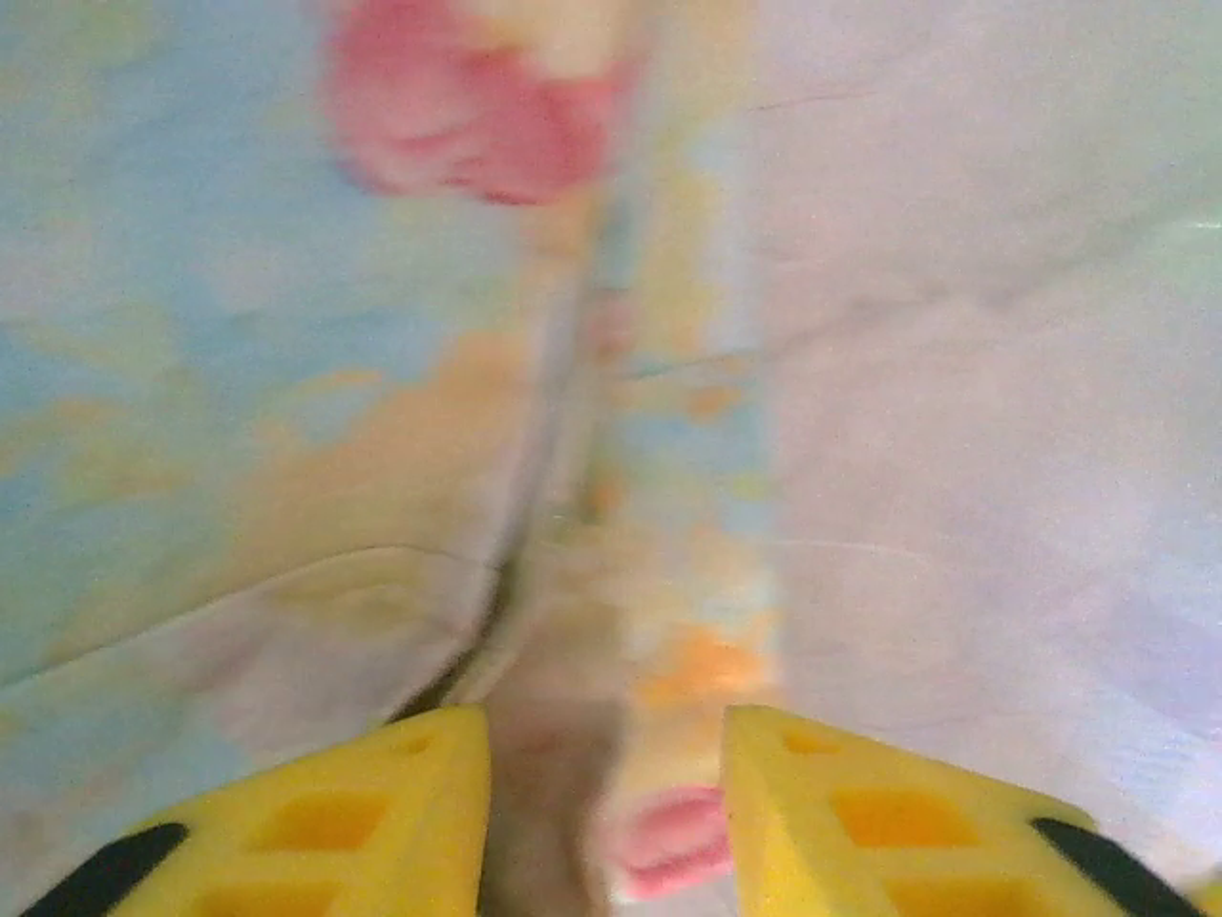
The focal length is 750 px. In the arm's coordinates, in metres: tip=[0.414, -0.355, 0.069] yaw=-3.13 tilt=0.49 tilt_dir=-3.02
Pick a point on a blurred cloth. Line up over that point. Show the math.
Blurred cloth: at (380, 384)
Where the gripper would land: (487, 583)
Error right in the image ≈ -0.014 m
Error up in the image ≈ 0.037 m
Image right, in the arm's axes = (cos(yaw), sin(yaw)) = (cos(-3.13), sin(-3.13)) = (-1.000, -0.012)
Image up, in the arm's axes = (-sin(yaw), cos(yaw)) = (0.012, -1.000)
Move = error right × image right + error up × image up = -0.014 × (-1.000, -0.012) + 0.037 × (0.012, -1.000) = (0.014, -0.037) m
Target = tip + move = (0.414, -0.355) + (0.014, -0.037) = (0.428, -0.392) m
Length of the move = √(0.014² + (-0.037)²) = 0.040 m
Lined up before moving (within 0.02 m)? 0.040 ≥ 0.02, so no
